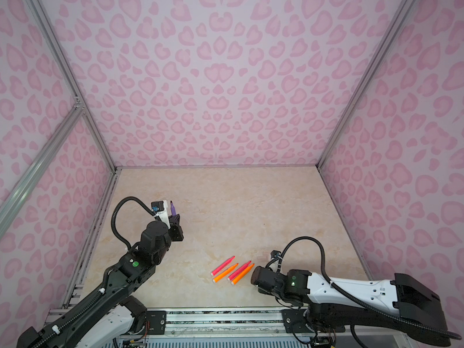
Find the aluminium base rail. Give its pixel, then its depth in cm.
(195, 328), 73.9 cm
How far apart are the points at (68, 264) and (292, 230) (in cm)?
96.4
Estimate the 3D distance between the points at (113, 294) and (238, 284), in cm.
50.2
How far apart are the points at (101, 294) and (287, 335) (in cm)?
61.8
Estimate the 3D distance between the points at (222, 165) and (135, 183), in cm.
49.7
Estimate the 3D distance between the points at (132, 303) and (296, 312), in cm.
56.0
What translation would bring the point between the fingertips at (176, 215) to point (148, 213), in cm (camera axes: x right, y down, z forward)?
-6.4, -2.7, -14.5
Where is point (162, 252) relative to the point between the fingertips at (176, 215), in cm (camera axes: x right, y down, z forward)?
-1.7, 8.2, -16.3
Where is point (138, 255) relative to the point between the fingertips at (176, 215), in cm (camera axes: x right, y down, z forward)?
-7.9, 8.4, -18.4
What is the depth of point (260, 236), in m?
0.964
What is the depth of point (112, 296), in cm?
49.0
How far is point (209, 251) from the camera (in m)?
0.919
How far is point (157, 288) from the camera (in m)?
0.831
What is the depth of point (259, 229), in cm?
98.7
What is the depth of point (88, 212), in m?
1.039
